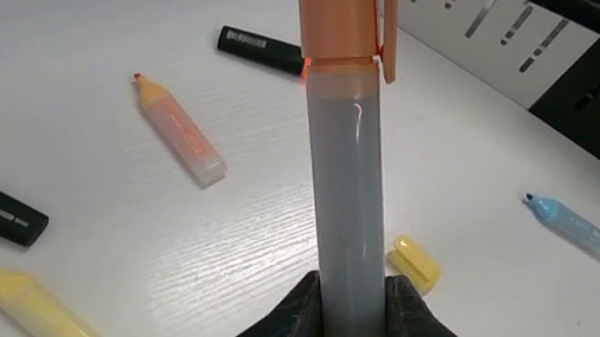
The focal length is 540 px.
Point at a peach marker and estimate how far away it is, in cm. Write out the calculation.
Location: (168, 115)
Edge pixels: (134, 74), (218, 180)
Apparent span = sqrt((218 - 134)^2 + (180 - 74)^2) = 135 px
Real span: about 10.4 cm
Depth = focal length * real span / apparent span = 540 * 10.4 / 135 = 41.6 cm
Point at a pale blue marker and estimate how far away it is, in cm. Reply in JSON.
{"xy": [549, 210], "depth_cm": 49.2}
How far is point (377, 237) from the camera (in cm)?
11.0
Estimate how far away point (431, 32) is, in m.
0.52
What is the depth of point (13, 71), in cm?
38.3
